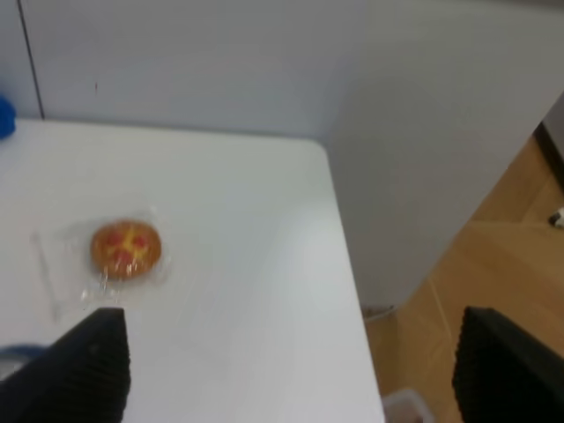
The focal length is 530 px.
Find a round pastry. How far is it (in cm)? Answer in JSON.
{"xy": [124, 246], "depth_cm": 56.2}
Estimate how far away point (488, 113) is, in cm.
79.9
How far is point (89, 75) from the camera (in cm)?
66.9
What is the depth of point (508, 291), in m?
1.65
